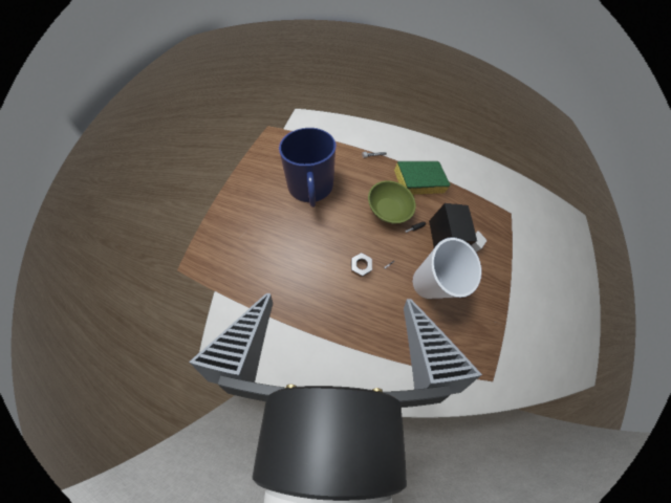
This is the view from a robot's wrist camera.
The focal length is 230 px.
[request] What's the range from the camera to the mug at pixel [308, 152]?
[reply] 40.2cm.
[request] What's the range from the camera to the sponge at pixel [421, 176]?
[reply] 41.3cm.
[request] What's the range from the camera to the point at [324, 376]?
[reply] 31.7cm.
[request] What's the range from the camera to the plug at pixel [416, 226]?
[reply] 39.7cm.
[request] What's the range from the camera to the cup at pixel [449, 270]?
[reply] 34.9cm.
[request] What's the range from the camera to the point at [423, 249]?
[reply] 39.4cm.
